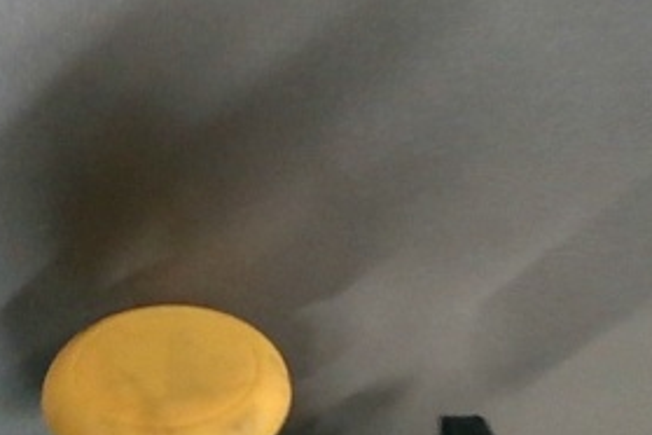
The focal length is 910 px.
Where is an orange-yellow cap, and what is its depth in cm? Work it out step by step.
Location: (169, 394)
Edges: (48, 423), (284, 364)
Apparent size = sqrt((284 - 48)**2 + (423 - 364)**2) = 243 px
Actual size ~ 3.8 cm
Distance from the camera = focal length * actual size / apparent size = 910 * 3.8 / 243 = 14.2 cm
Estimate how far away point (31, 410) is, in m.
0.171
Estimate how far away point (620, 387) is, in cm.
17.2
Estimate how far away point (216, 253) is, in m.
0.159
